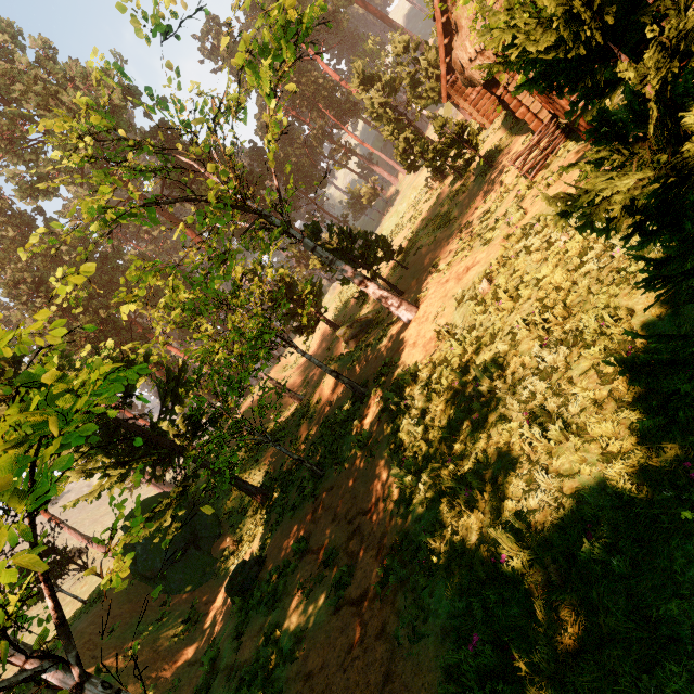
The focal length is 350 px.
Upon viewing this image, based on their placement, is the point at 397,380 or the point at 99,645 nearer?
the point at 397,380

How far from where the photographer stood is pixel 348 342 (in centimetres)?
2152

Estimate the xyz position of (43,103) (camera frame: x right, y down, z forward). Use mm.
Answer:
(-29124, -23393, 33344)

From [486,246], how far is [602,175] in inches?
410

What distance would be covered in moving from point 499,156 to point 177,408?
18.9 metres

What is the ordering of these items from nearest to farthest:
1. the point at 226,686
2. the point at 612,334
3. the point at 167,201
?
the point at 612,334 → the point at 226,686 → the point at 167,201

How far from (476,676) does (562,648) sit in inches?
37.2

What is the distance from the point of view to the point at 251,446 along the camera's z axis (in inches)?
875

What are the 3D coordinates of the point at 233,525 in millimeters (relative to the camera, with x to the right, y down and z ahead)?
(-5868, 9237, 17969)

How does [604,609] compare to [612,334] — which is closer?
[604,609]

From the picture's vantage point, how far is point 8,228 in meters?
39.0

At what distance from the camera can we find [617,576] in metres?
3.06

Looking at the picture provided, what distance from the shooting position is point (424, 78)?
2817cm

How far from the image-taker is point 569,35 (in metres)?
1.47

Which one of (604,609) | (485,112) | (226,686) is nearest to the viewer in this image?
(604,609)

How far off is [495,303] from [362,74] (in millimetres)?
35957

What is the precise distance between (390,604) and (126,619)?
15.7 meters

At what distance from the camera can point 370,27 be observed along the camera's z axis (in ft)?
257

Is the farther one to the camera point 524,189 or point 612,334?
point 524,189

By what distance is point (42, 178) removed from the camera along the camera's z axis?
35094 mm

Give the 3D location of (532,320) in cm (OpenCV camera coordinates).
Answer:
(346, -49, 646)

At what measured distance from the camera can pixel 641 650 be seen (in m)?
2.48

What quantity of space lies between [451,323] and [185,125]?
10160mm
